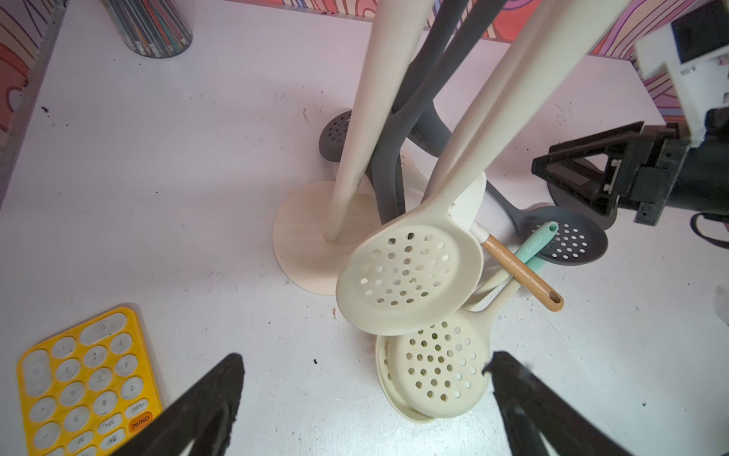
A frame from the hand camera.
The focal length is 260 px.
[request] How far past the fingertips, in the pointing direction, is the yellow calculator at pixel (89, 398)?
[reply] about 0.068 m
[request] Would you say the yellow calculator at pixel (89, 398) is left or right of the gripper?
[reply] left
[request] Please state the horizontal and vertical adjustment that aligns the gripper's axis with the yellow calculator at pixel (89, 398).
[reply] left: 0.234 m / down: 0.132 m
